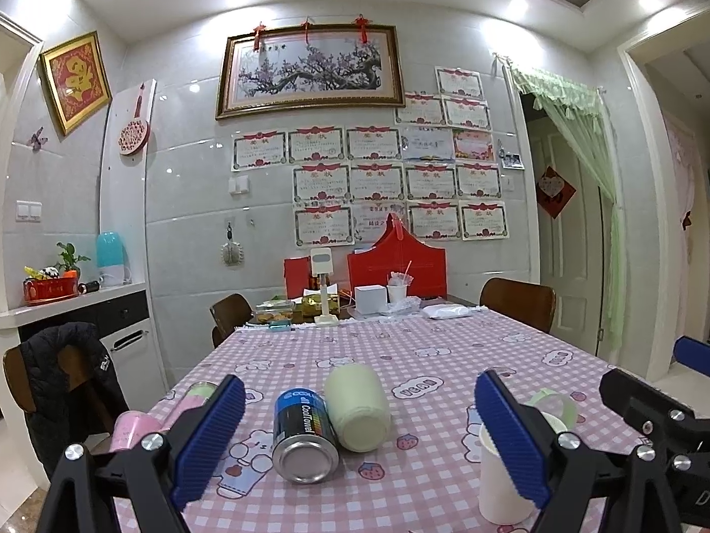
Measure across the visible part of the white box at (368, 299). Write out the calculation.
Real size ≈ 10.9 cm
Endpoints: (355, 301), (387, 298)
Size in the image = √((387 - 355)² + (301 - 298)²) = 32 px
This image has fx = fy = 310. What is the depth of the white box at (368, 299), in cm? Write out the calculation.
Depth = focal length × real size / size in the image = 310 × 10.9 / 32 = 105.6 cm
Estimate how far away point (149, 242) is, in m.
1.346
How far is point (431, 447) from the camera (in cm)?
32.1
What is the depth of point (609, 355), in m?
1.734
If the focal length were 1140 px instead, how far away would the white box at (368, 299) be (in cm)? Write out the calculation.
Depth = focal length × real size / size in the image = 1140 × 10.9 / 32 = 388.3 cm
